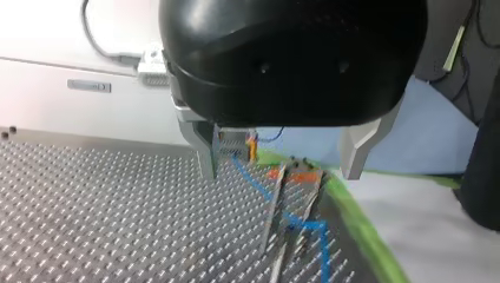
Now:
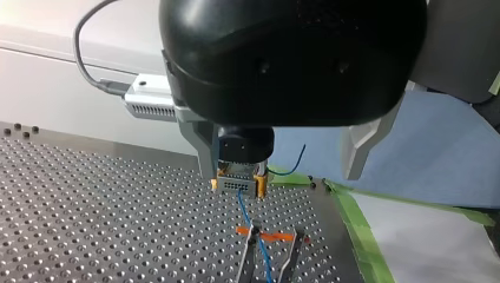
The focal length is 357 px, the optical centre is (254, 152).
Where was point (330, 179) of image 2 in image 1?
[311, 158]
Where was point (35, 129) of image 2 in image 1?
[13, 129]
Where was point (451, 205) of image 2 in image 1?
[421, 174]
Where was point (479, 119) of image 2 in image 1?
[437, 95]
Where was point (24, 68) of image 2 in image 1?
out of view
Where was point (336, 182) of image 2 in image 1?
[316, 160]
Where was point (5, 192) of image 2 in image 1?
out of view
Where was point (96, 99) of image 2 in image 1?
[64, 100]
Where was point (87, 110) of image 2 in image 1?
[56, 112]
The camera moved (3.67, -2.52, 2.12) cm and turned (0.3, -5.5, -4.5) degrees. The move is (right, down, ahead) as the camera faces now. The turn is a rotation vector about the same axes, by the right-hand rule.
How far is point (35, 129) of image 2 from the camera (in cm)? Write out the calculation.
Match in image 1: (13, 129)
Lens distortion: small
Corrected for the turn = (13, 129) rotated by (-0.3, 5.5, 4.5) degrees = (62, 116)
Shift in x = 62 − 35 = 27 px
Pixels from centre = 62 − 254 = -192 px
Depth = (focal length × move right − pixels from centre × move ahead) ÷ shift = (357 × 3.67 − (-192) × 2.12) ÷ 27 = (1310.19 − (-407.04)) ÷ 27 = 1717.23 ÷ 27 = 63.6 cm
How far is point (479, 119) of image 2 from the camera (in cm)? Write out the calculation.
Match in image 1: (437, 95)
Lens distortion: small
Corrected for the turn = (437, 95) rotated by (-0.3, 5.5, 4.5) degrees = (487, 110)
Shift in y = 110 − 119 = -9 px, too small to triangulate
Depth by eye ≈ 97.9 cm
